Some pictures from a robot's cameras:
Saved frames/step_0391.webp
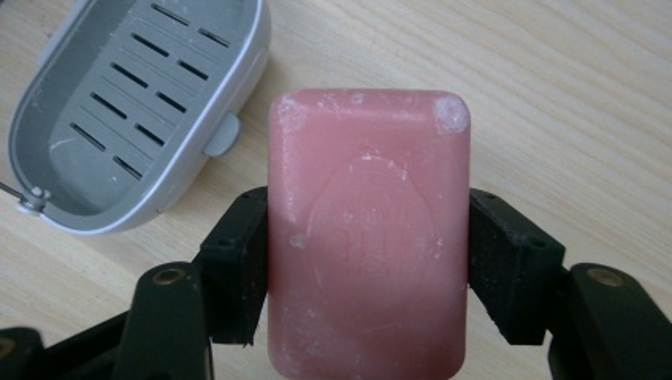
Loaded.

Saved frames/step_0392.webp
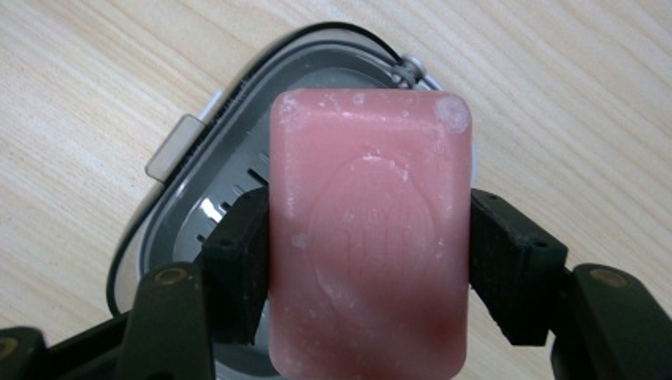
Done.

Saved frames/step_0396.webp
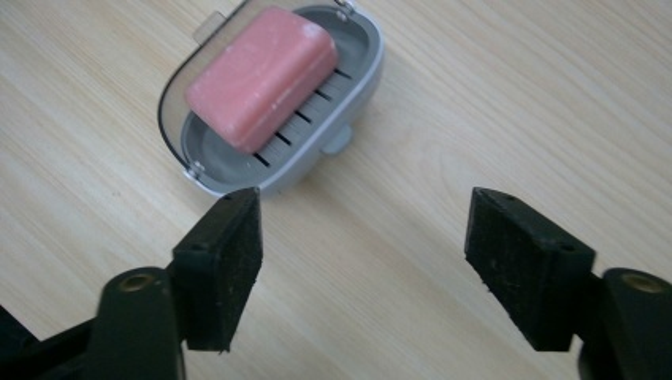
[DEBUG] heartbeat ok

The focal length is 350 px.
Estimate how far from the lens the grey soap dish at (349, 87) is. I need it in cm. 18.6
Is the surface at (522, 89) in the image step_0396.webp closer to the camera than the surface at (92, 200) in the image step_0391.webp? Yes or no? no
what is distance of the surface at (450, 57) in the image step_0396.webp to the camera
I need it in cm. 24.2
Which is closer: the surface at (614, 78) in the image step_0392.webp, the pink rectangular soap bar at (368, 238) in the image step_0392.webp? pink rectangular soap bar at (368, 238) in the image step_0392.webp
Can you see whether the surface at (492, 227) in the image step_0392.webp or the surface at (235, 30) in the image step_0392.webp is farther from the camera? surface at (235, 30) in the image step_0392.webp
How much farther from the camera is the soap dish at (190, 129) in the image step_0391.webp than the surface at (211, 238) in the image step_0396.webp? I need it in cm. 6.0
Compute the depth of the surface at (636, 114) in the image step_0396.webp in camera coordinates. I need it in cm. 24.1
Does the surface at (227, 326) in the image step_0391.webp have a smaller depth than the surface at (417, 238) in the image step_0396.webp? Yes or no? yes
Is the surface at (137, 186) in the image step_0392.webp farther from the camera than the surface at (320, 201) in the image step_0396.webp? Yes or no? no
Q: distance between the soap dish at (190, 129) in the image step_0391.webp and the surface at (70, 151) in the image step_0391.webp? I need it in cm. 6.3
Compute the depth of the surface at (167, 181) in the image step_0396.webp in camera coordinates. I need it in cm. 22.9
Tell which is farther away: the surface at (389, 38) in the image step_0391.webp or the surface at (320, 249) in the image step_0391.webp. surface at (389, 38) in the image step_0391.webp
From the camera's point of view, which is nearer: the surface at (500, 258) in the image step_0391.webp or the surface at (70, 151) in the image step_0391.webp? surface at (500, 258) in the image step_0391.webp
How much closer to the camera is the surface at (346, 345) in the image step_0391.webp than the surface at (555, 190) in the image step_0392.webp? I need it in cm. 8.8
